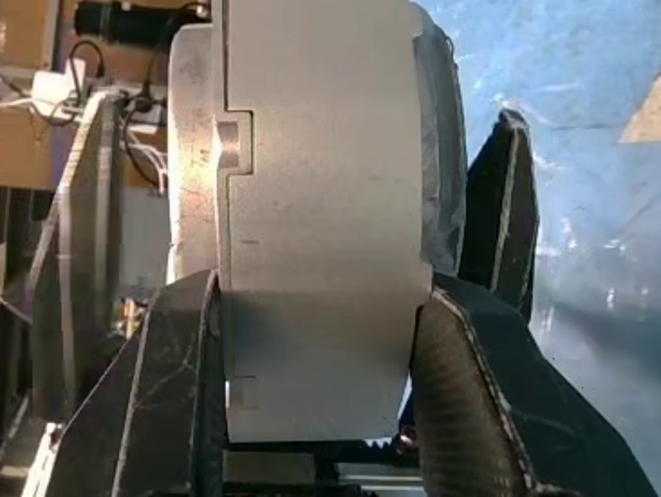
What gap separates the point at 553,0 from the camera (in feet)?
0.793

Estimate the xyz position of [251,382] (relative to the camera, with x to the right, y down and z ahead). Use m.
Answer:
(-0.011, 0.018, 0.098)

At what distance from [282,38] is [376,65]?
1.2 cm

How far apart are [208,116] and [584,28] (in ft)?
0.544

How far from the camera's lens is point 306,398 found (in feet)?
0.328

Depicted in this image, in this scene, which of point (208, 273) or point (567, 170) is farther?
point (567, 170)

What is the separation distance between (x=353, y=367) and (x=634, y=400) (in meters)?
0.124

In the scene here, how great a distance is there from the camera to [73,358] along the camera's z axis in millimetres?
115

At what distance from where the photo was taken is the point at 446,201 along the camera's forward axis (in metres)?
0.099

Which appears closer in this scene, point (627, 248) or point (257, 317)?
point (257, 317)

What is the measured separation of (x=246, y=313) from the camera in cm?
9.1

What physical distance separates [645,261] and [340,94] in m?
0.133

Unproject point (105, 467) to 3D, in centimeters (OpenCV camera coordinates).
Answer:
(-2.0, 2.0, 6.3)

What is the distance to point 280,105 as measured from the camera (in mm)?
89

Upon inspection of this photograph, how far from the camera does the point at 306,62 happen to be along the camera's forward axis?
90mm

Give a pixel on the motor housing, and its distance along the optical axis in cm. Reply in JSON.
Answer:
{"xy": [316, 161], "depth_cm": 8.9}

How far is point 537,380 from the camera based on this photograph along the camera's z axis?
0.246 ft

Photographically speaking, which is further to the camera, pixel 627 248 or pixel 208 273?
pixel 627 248
